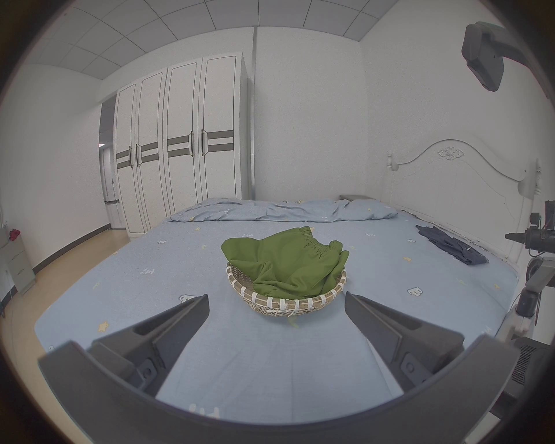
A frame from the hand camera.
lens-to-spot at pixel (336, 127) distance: 1.66 meters.
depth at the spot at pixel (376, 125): 1.45 meters.
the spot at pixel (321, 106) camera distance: 1.56 meters.
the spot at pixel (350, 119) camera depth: 1.62 meters.
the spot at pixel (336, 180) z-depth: 1.88 meters.
